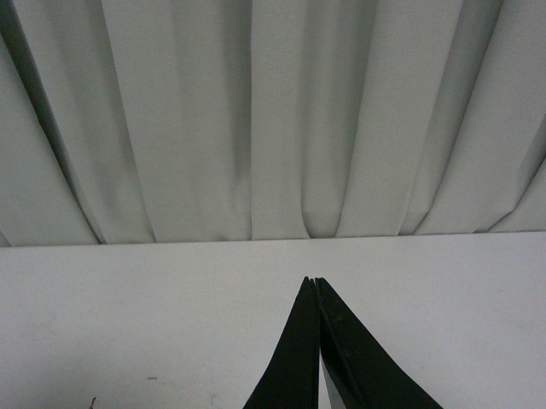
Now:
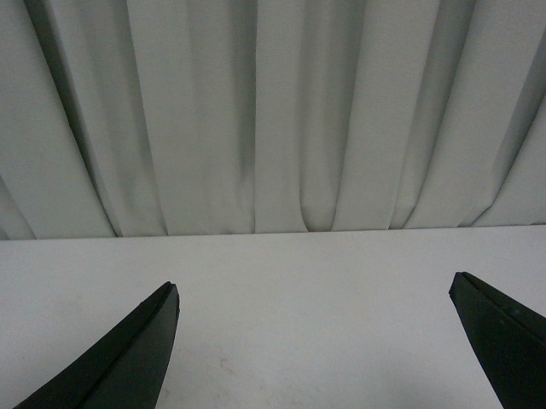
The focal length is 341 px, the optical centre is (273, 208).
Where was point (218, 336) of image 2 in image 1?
[209, 364]
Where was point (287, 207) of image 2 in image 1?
[287, 213]
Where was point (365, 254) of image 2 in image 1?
[373, 264]
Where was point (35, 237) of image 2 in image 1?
[9, 244]
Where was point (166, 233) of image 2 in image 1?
[154, 240]
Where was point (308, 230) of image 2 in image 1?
[310, 237]
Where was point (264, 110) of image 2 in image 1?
[261, 105]
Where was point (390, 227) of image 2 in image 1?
[400, 233]
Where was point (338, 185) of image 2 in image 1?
[344, 188]
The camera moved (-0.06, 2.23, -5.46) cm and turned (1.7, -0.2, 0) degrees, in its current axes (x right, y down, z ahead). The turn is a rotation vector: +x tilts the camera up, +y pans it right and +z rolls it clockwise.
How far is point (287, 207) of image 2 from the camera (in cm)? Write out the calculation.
Match in image 1: (287, 213)
Lens distortion: small
With the camera's turn undone = (287, 213) rotated by (-1.7, 0.2, 0) degrees = (288, 223)
Shift in y = 223 - 207 = 16 px
Pixels from centre = 223 - 208 = 15 px
Depth = (focal length × move down - pixels from centre × move ahead) / shift = (341 × 2.23 - 15 × (-5.46)) / 16 = (760.43 - (-81.9)) / 16 = 842.33 / 16 = 52.6 cm
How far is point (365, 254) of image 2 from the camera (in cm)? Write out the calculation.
Match in image 1: (373, 264)
Lens distortion: small
With the camera's turn undone = (373, 264) rotated by (-1.7, 0.2, 0) degrees = (375, 275)
Shift in y = 275 - 254 = 21 px
Pixels from centre = 275 - 208 = 67 px
Depth = (focal length × move down - pixels from centre × move ahead) / shift = (341 × 2.23 - 67 × (-5.46)) / 21 = (760.43 - (-365.82)) / 21 = 1126.25 / 21 = 53.6 cm
